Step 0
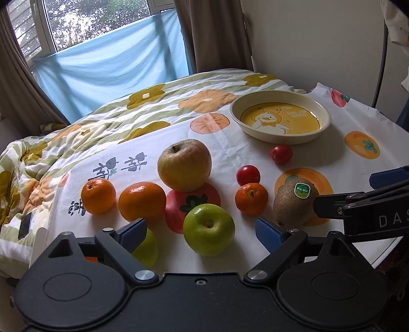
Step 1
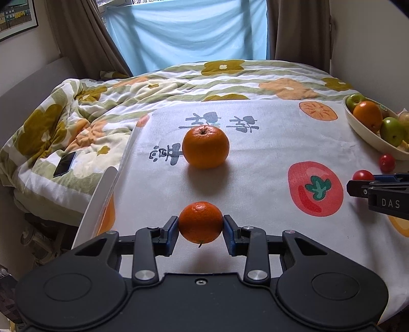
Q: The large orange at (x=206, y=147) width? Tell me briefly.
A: Something like 58 millimeters.
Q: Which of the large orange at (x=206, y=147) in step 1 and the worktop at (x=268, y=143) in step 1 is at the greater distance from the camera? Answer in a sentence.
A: My answer is the worktop.
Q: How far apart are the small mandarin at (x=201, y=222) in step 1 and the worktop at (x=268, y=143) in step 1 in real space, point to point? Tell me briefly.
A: Close to 181 millimeters.
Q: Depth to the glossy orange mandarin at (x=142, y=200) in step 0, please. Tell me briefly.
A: 214 millimeters or so.
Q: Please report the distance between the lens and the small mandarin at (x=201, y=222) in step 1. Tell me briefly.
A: Approximately 132 millimeters.
